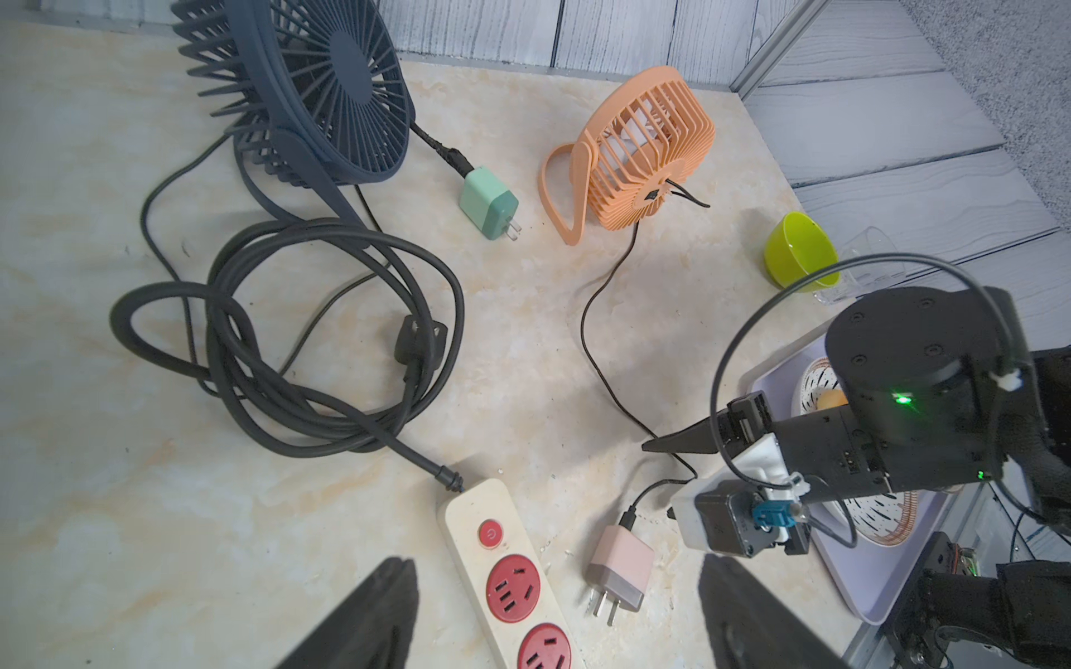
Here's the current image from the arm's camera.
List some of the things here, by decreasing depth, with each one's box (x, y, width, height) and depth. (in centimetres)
yellow-green cup: [764, 211, 76, 79], 55.5 cm
orange desk fan: [538, 66, 177, 179], 33.1 cm
green charger: [459, 167, 60, 73], 32.2 cm
pink charger: [585, 509, 69, 117], 28.2 cm
white power strip: [438, 479, 147, 190], 23.4 cm

